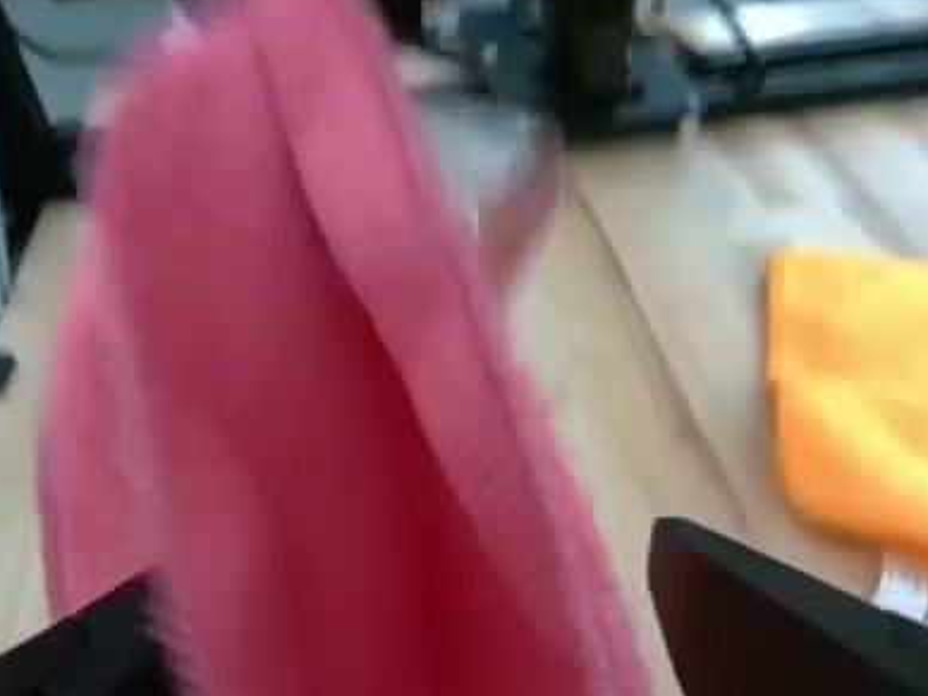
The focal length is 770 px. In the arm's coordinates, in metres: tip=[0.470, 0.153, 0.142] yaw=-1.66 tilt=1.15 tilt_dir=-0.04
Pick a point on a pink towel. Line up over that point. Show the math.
Pink towel: pixel (297, 453)
Spot straight below the gripper: (468, 543)
Offset right in the image ≈ -0.020 m
Offset up in the image ≈ -0.003 m
Image right, in the arm's axes = (cos(yaw), sin(yaw)) = (cos(-1.66), sin(-1.66)) = (-0.089, -0.996)
Image up, in the arm's axes = (-sin(yaw), cos(yaw)) = (0.996, -0.089)
Move = offset right * image right + offset up * image up = -0.020 * (-0.089, -0.996) + (-0.003) * (0.996, -0.089) = (-0.001, 0.020) m
Target = tip + move = (0.470, 0.153) + (-0.001, 0.020) = (0.469, 0.173) m
Distance to move = sqrt((-0.001)^2 + 0.020^2) = 0.02002 m
Lined up before the move (within 0.02 m)? 0.02002 >= 0.02, so no
